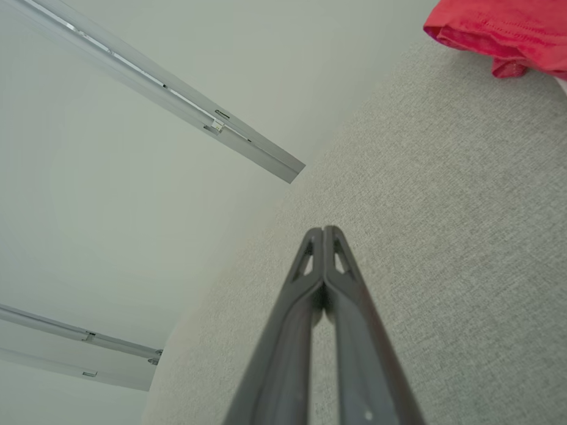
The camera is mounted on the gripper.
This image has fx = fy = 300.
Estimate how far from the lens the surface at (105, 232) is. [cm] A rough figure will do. Approx. 92 cm
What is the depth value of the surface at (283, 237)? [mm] Approx. 373 mm
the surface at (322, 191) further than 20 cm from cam Yes
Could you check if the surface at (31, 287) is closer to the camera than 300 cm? Yes
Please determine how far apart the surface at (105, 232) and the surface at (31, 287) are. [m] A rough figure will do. Approx. 0.39 m
